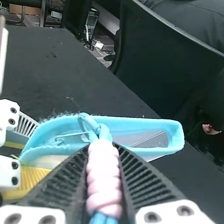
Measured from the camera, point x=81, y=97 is 48cm away.
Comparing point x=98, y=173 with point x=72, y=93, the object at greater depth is point x=72, y=93.
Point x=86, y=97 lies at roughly 49cm from the camera.
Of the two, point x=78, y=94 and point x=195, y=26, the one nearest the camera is point x=78, y=94.
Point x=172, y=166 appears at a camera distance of 42cm.
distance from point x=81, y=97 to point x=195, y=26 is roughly 44cm
